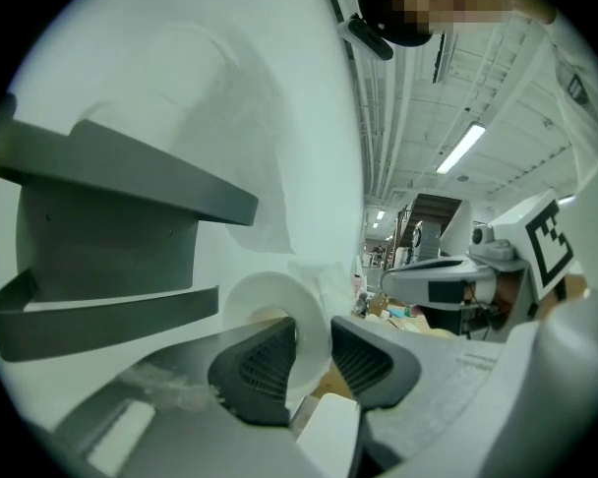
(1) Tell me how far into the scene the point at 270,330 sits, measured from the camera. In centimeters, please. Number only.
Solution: 7.8
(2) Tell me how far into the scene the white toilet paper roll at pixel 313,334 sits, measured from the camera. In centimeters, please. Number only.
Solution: 9.5
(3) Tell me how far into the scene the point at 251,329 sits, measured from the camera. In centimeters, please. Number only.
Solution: 7.5
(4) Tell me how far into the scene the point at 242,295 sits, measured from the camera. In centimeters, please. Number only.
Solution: 10.8
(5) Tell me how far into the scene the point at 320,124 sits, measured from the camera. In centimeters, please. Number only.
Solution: 42.5
